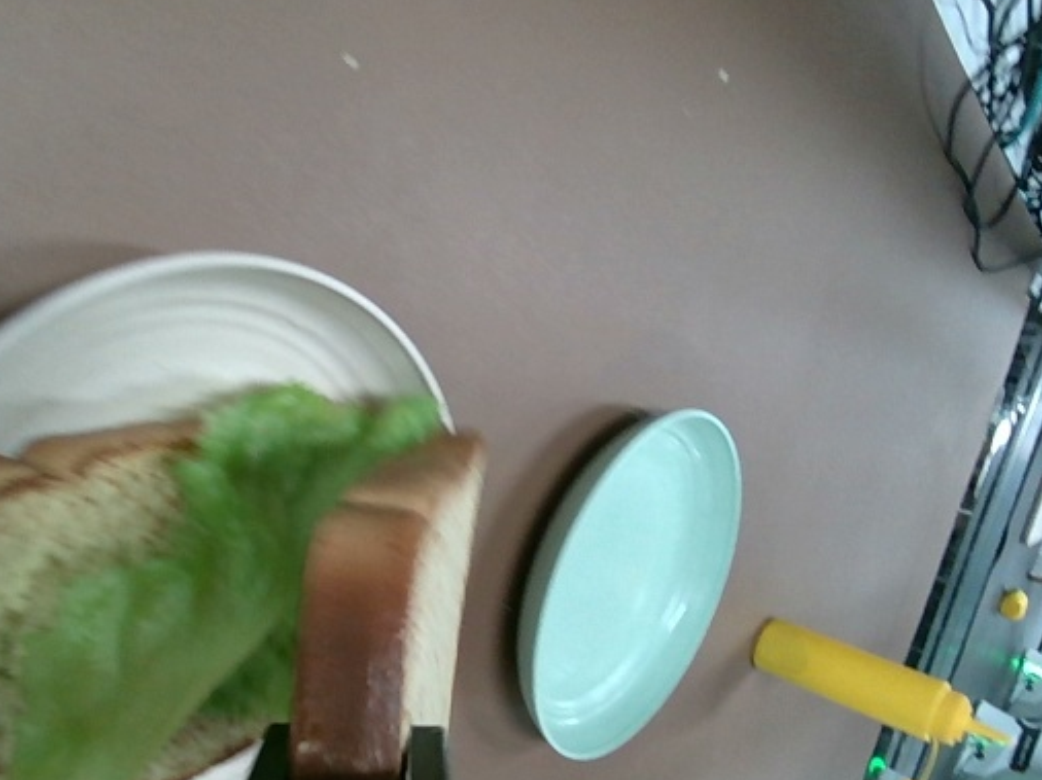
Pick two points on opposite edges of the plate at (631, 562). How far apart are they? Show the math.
Physical size: about 19.5 cm
Opposite edges: (555, 747), (697, 410)
Size in pixels = sqrt((697 - 555)^2 + (747 - 410)^2) = 366 px
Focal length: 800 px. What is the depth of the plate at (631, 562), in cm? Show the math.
Distance = focal length * physical size / size in pixels = 800 * 19.5 / 366 = 42.6 cm
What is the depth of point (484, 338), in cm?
32.7
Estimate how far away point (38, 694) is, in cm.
17.8
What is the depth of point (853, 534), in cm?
81.2
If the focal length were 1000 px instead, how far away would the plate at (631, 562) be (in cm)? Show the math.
Distance = focal length * physical size / size in pixels = 1000 * 19.5 / 366 = 53.3 cm
